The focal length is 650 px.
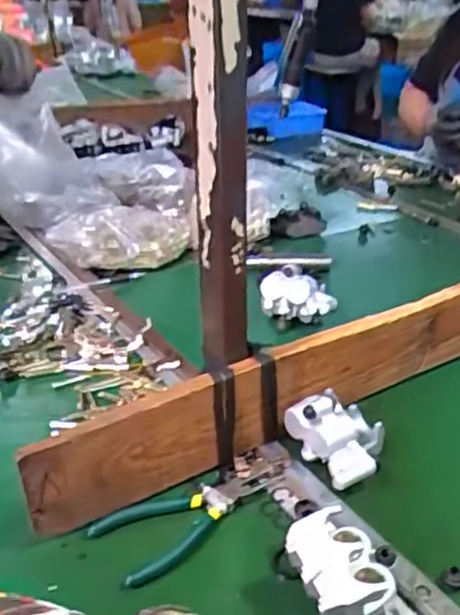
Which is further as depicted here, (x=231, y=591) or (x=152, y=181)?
(x=152, y=181)

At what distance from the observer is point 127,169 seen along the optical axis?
1.21m

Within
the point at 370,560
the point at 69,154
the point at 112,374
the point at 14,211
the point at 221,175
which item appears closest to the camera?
the point at 370,560

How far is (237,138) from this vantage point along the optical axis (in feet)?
1.57

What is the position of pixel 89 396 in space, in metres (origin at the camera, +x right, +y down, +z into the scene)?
(-0.147, 0.095, 0.703)

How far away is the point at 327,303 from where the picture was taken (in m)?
0.80

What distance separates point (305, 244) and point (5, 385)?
536 mm

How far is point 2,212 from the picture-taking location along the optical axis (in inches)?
44.89

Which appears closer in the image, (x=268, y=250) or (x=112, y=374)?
(x=112, y=374)

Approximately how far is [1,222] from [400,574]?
936 mm

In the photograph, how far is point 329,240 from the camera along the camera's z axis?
110.5 cm

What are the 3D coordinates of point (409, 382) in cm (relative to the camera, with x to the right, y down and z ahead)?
(19.9, 8.3, 70.8)

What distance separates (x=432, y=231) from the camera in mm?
1140

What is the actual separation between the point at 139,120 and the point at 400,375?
3.957 ft

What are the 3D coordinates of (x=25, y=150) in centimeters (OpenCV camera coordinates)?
(-37.1, -28.2, 129.2)

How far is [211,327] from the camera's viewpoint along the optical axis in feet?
1.92

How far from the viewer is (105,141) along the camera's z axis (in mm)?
1527

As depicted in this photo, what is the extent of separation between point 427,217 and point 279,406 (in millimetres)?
692

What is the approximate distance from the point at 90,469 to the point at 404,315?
347mm

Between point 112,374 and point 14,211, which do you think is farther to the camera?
point 14,211

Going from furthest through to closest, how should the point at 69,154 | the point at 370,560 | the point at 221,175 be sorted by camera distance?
the point at 69,154
the point at 221,175
the point at 370,560

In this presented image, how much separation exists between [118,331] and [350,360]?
1.018ft

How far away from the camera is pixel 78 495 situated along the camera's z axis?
1.664ft
